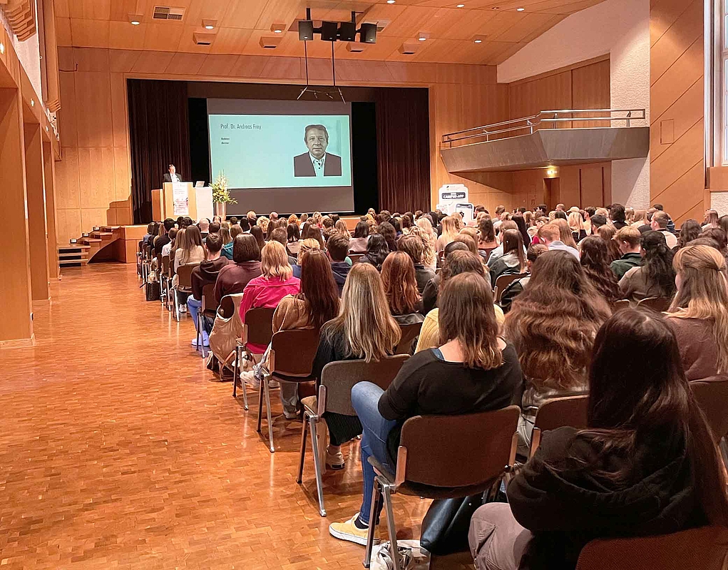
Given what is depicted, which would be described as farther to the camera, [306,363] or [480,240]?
[480,240]

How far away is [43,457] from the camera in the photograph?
4617 millimetres

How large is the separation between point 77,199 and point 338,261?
16.2 m

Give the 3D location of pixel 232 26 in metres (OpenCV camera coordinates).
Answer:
(-3.39, -6.67, 18.61)

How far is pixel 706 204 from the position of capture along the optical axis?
16.5 m

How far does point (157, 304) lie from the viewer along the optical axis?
11461mm

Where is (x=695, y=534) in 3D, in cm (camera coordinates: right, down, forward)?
(78, 59, 171)

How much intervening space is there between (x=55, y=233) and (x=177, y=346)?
28.5 feet

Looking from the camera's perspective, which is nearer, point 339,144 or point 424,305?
point 424,305

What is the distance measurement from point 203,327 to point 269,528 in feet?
14.8

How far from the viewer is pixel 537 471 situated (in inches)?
68.9

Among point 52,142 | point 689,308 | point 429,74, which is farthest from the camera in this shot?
point 429,74

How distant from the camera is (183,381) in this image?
6.56 meters

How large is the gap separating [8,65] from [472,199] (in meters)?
17.9

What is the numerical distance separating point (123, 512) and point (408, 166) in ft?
69.2

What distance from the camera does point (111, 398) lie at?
19.7 feet

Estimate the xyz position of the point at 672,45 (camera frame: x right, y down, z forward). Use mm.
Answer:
(7263, -5657, 17062)

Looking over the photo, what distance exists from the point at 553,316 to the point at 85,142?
63.4ft

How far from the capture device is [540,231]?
683 centimetres

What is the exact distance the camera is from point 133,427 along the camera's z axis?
206 inches

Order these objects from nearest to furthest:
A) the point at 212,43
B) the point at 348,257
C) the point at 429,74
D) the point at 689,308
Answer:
the point at 689,308 → the point at 348,257 → the point at 212,43 → the point at 429,74

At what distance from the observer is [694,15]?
16312mm

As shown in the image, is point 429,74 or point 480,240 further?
point 429,74
